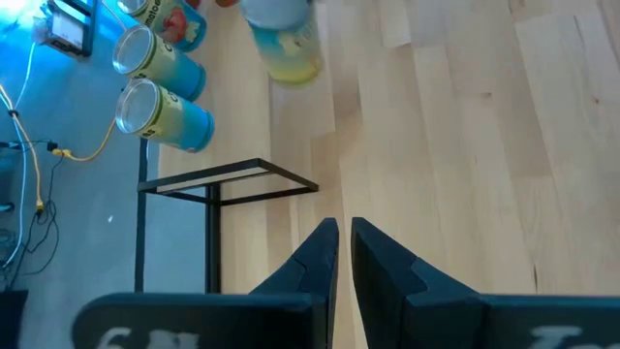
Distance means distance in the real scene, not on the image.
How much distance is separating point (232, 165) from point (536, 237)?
0.388 meters

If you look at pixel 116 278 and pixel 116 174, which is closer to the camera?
pixel 116 278

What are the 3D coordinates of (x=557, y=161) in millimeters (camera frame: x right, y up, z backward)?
(313, 21, -397)

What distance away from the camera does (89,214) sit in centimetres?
203.6

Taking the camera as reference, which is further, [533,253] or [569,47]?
[569,47]

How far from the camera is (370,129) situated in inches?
19.89

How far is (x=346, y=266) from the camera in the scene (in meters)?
0.478

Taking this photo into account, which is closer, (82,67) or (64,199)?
(64,199)

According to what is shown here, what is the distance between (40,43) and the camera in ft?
7.517

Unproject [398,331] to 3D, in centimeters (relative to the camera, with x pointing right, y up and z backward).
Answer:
(1.7, -3.0, -6.1)

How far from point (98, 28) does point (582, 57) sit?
308.2cm

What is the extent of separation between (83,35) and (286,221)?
9.441 feet

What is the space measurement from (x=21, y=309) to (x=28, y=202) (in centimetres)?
76.8

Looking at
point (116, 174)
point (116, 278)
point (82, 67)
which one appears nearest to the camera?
point (116, 278)

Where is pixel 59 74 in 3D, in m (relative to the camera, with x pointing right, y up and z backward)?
(-2.077, 0.850, -2.546)

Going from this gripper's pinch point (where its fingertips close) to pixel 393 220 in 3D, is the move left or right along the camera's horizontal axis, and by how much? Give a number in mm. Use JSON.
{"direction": "right", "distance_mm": 110}

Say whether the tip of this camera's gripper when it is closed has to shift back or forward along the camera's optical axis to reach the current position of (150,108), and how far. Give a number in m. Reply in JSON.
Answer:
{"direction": "forward", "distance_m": 0.251}

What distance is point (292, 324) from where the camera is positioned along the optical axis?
36 mm

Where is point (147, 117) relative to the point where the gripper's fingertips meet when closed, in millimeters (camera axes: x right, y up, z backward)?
(-200, 88, -249)

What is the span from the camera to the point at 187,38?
473 millimetres

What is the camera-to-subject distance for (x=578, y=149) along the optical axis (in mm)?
390

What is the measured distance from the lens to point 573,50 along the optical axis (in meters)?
0.413

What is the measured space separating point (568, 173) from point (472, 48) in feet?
0.714

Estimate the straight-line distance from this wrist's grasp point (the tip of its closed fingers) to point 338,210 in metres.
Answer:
0.394

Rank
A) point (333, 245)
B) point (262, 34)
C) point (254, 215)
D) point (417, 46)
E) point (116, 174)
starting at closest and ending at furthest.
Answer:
point (333, 245)
point (262, 34)
point (417, 46)
point (254, 215)
point (116, 174)

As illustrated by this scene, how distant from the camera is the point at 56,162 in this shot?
2300 millimetres

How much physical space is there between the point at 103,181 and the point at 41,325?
3.272 feet
